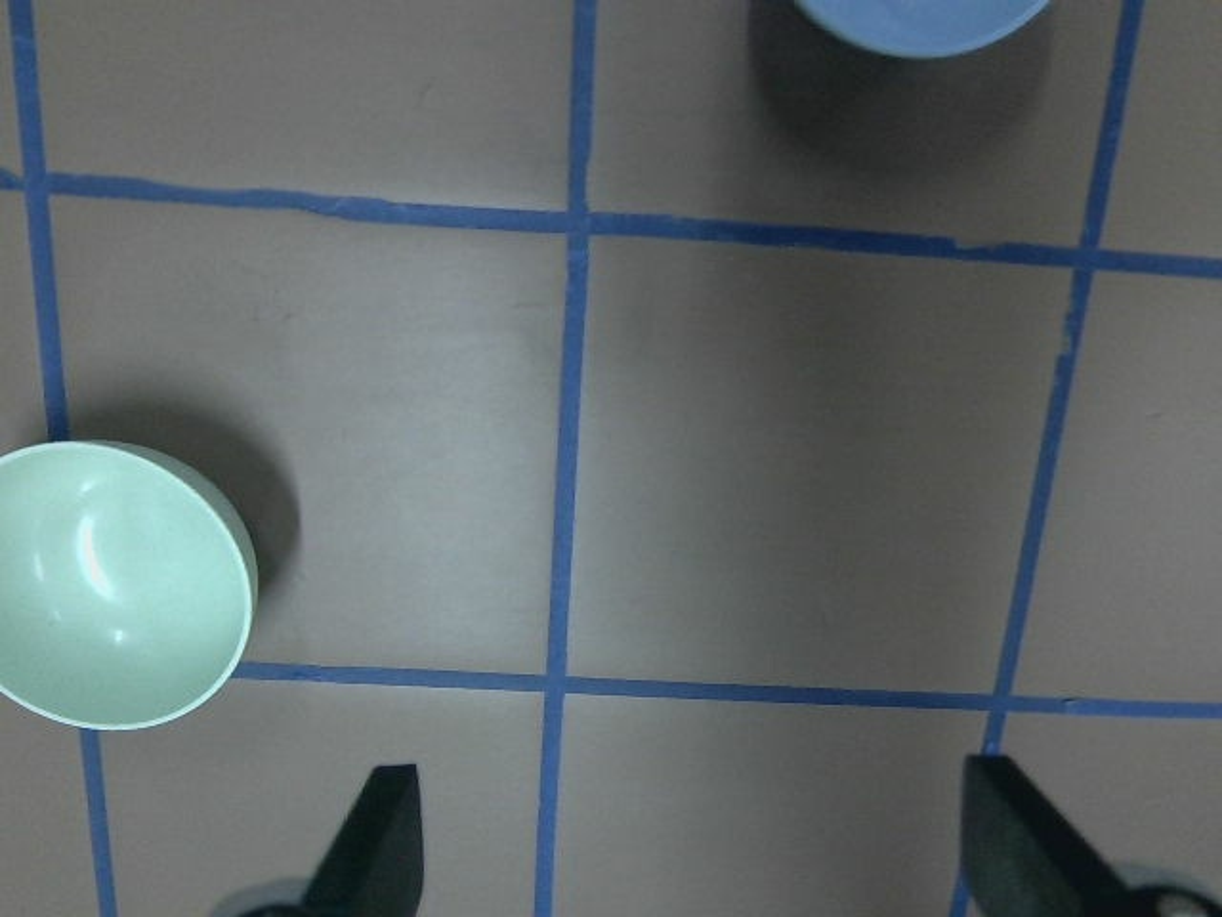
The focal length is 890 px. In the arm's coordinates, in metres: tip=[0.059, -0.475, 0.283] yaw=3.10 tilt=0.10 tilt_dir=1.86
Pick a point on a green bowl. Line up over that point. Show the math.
Green bowl: at (128, 577)
Where the gripper would land: (625, 459)
Offset right in the image ≈ -0.243 m
Offset up in the image ≈ -0.049 m
Image right, in the arm's axes = (cos(yaw), sin(yaw)) = (cos(3.10), sin(3.10)) = (-0.999, 0.042)
Image up, in the arm's axes = (-sin(yaw), cos(yaw)) = (-0.042, -0.999)
Move = offset right × image right + offset up × image up = -0.243 × (-0.999, 0.042) + (-0.049) × (-0.042, -0.999) = (0.245, 0.039) m
Target = tip + move = (0.059, -0.475) + (0.245, 0.039) = (0.304, -0.436) m
Length of the move = √(0.245² + 0.039²) = 0.248 m
Already lined up (within 0.02 m)? 0.248 ≥ 0.02, so no
